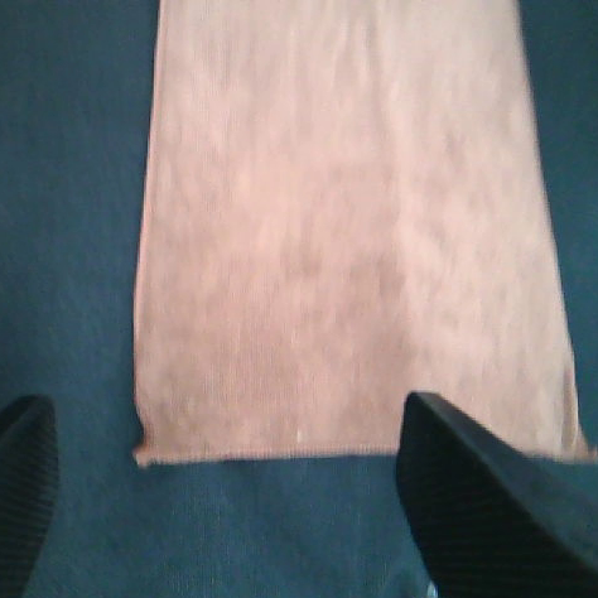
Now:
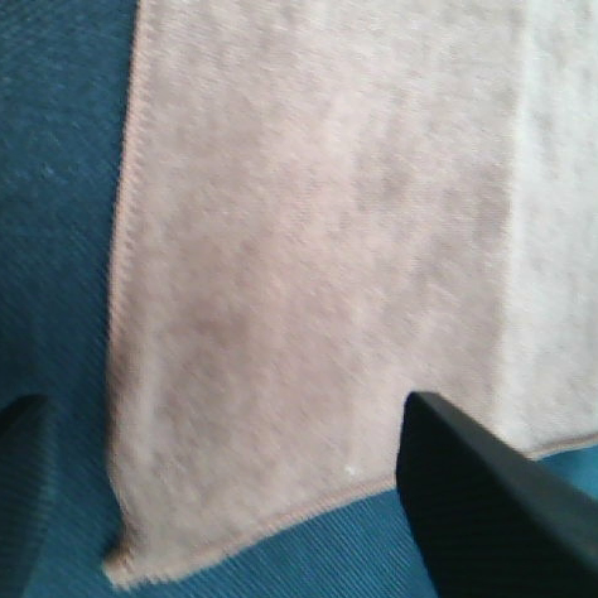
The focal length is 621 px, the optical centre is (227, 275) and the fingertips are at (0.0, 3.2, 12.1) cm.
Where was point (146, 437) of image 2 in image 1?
[155, 388]
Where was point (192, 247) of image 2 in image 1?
[178, 294]
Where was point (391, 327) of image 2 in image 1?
[321, 349]
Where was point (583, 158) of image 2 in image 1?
[483, 251]
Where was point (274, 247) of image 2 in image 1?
[229, 299]
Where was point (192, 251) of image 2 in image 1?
[178, 296]
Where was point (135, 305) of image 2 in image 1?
[147, 320]
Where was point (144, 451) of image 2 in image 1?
[154, 395]
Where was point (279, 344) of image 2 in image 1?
[238, 352]
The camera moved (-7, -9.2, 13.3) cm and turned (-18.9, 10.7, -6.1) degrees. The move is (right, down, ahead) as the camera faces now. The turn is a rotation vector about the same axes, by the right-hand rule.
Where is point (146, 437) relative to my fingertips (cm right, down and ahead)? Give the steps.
Match in image 1: (155, 388)
Lens distortion: small
With the camera's turn undone = (155, 388) rotated by (18.9, -10.7, 6.1) degrees = (32, 166)
Disparity in y = 166 − 437 = -271 px
Pixels from centre = 166 − 275 = -109 px
Depth = (focal length × move down − pixels from centre × move ahead) ÷ disparity = (621 × (-9.2) − (-109) × 13.3) ÷ (-271) = (-5713.2 − (-1449.7)) ÷ (-271) = -4263.5 ÷ (-271) = 15.7 cm
Right of the camera = (x − centre x) × depth ÷ focal length = (146 − 227) × 15.7 ÷ 621 = -2.0 cm
Down from the camera = (y − centre y) × depth ÷ focal length = (437 − 275) × 15.7 ÷ 621 = 4.1 cm
Offset = (right, down, depth) − fingertips = (-2.0, 4.1, 15.7) − (0.0, 3.2, 12.1) = (-2.0, 0.9, 3.6) cm
Would closing now pinch that exact spot? no
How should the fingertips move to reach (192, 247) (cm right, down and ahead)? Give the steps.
Match in image 1: (178, 294)
Lens distortion: small
With the camera's turn undone = (178, 294) rotated by (18.9, -10.7, 6.1) degrees = (62, 68)
Disparity in y = 68 − 247 = -179 px
Pixels from centre = 68 − 275 = -207 px
Depth = (focal length × move down − pixels from centre × move ahead) ÷ disparity = (621 × (-9.2) − (-207) × 13.3) ÷ (-179) = (-5713.2 − (-2753.1)) ÷ (-179) = -2960.1 ÷ (-179) = 16.5 cm
Right of the camera = (x − centre x) × depth ÷ focal length = (192 − 227) × 16.5 ÷ 621 = -0.9 cm
Down from the camera = (y − centre y) × depth ÷ focal length = (247 − 275) × 16.5 ÷ 621 = -0.7 cm
Offset = (right, down, depth) − fingertips = (-0.9, -0.7, 16.5) − (0.0, 3.2, 12.1) = (-0.9, -3.9, 4.4) cm
Would closing now pinch that exact spot? no
